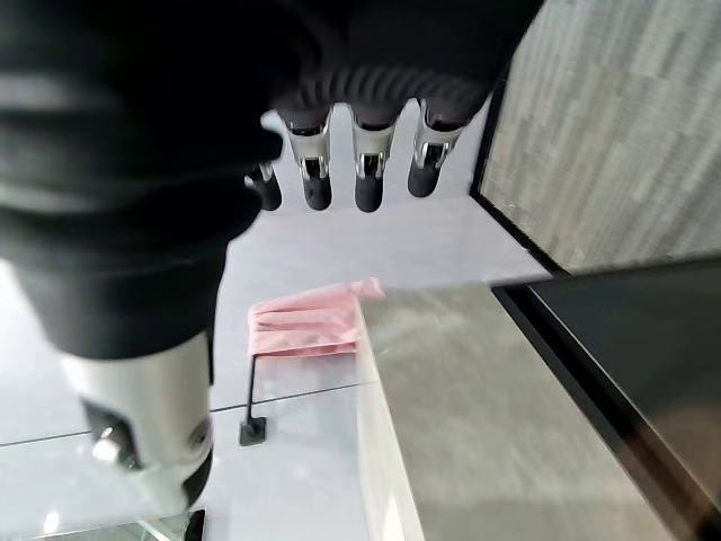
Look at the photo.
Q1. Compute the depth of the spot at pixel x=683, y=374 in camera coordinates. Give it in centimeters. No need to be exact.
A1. The distance from the camera to the spot at pixel x=683, y=374 is 29 cm.

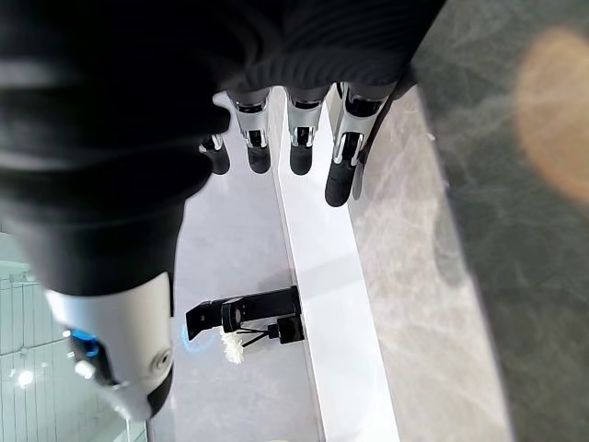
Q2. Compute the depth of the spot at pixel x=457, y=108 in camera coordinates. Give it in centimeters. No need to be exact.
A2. The distance from the camera to the spot at pixel x=457, y=108 is 9 cm.

